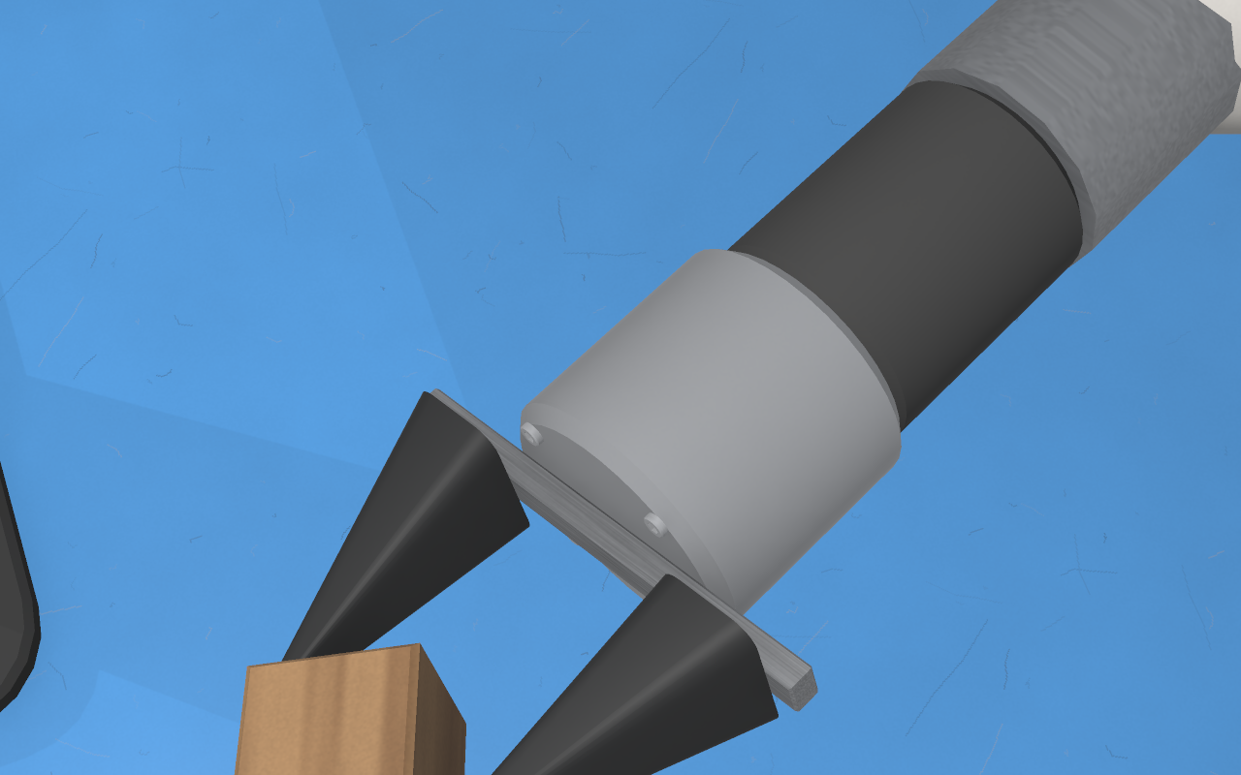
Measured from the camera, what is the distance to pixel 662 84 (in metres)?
0.557

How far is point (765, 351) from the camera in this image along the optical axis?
36.3cm

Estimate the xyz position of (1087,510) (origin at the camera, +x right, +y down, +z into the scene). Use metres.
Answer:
(0.120, 0.032, 0.509)

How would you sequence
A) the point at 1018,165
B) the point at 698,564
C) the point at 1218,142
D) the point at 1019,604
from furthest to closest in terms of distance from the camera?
the point at 1218,142, the point at 1019,604, the point at 1018,165, the point at 698,564

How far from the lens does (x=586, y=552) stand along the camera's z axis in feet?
1.656

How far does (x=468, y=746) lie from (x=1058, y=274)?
18.7 centimetres

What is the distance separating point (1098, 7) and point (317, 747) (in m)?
0.212

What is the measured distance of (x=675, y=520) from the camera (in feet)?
1.157

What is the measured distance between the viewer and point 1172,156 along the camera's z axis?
410 mm

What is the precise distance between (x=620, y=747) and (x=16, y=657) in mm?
204

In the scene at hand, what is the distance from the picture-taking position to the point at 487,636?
0.496 meters

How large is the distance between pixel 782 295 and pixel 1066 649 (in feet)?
0.565

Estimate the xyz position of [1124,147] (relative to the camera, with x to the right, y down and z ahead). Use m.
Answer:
(0.101, -0.048, 0.396)

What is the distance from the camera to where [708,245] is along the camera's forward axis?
1.765ft

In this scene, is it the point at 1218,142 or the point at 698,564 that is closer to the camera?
the point at 698,564

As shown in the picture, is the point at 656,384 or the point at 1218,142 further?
the point at 1218,142

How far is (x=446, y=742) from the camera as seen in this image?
0.360 meters

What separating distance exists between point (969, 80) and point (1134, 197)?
0.043 metres

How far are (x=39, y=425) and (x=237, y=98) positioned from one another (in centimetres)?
10.8

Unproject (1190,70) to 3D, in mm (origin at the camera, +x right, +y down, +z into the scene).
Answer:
(116, -64, 402)

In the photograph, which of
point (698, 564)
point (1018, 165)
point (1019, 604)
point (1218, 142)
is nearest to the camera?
point (698, 564)

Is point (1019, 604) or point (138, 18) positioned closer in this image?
point (1019, 604)

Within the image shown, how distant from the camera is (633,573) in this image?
0.366m
